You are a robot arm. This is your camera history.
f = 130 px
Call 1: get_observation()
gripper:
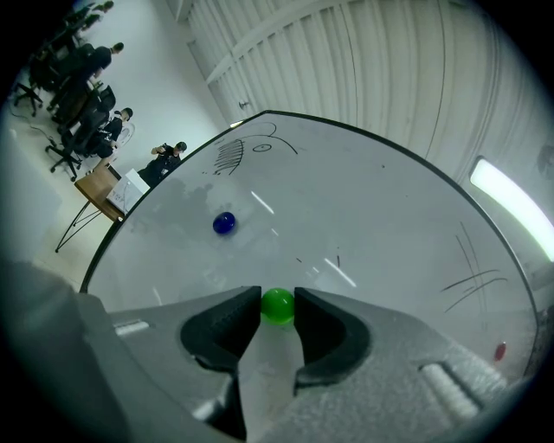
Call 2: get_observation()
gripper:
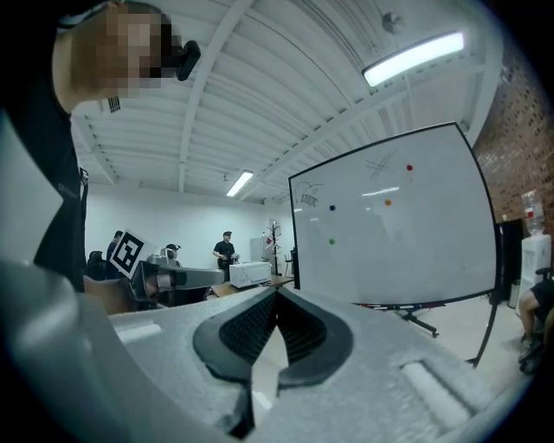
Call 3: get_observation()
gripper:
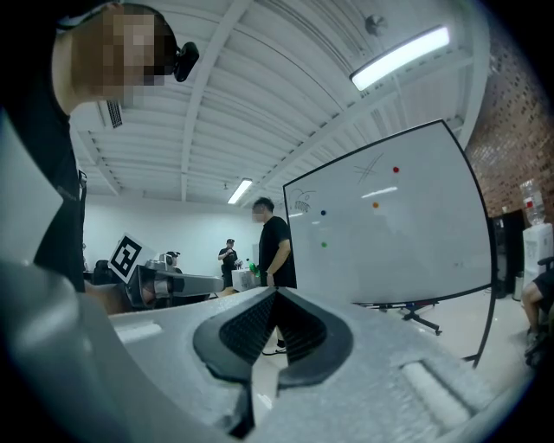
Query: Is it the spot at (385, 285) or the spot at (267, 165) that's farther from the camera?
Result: the spot at (267, 165)
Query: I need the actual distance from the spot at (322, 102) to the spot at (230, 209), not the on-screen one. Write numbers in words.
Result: three hundred sixty-one centimetres
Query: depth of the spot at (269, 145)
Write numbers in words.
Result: two hundred twelve centimetres
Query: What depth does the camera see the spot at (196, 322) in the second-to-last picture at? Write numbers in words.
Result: five centimetres
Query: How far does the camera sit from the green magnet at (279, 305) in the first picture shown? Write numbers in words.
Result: ten centimetres
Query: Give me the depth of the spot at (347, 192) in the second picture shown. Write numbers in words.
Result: seventy-one centimetres
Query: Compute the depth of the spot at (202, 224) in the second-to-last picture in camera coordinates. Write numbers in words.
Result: three hundred thirty-one centimetres
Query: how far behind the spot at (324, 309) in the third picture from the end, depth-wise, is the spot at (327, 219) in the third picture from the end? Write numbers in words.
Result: seven centimetres
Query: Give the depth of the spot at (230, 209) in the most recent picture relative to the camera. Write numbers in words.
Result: four hundred three centimetres
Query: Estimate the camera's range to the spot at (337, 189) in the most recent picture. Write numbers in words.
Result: seventy-six centimetres
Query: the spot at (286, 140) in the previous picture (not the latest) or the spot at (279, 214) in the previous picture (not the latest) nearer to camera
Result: the spot at (286, 140) in the previous picture (not the latest)
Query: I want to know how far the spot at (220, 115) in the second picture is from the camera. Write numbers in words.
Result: one hundred forty-six centimetres
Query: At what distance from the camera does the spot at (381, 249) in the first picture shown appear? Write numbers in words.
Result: eleven centimetres
